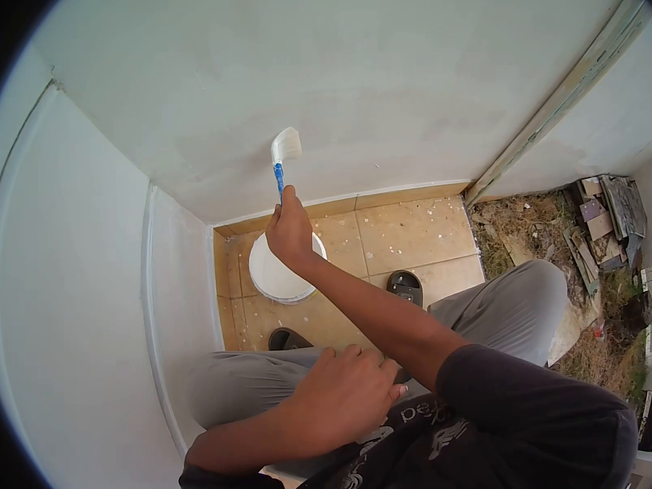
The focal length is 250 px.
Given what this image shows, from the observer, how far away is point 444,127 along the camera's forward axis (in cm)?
46.3

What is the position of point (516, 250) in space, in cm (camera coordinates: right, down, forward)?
(81.6, 2.1, 85.6)

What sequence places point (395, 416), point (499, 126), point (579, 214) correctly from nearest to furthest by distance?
point (395, 416), point (499, 126), point (579, 214)

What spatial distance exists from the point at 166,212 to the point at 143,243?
0.11 m

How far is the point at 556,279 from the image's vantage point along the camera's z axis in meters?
0.31

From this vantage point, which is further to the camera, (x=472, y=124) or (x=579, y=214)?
(x=579, y=214)

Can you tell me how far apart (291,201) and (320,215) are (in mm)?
385

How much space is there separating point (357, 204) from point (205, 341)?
60.2 cm

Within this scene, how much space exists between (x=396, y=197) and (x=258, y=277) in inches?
19.16

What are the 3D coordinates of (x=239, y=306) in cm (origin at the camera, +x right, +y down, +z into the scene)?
(-27.5, 19.1, 74.2)

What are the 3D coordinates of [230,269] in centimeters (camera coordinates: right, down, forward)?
(-31.1, 7.9, 77.6)

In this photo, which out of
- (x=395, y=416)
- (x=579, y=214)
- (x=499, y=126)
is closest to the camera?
(x=395, y=416)

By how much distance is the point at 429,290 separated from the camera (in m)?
0.72

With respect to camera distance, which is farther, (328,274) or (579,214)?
(579,214)

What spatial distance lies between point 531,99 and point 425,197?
0.49m

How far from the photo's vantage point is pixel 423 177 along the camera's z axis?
690mm

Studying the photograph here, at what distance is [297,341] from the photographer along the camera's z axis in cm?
66.3

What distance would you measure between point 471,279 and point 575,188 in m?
1.18

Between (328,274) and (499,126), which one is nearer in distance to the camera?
(328,274)

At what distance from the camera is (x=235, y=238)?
2.636 feet

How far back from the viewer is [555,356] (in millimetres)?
646

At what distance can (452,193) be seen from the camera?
2.586 ft

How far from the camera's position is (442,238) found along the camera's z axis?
2.519 ft
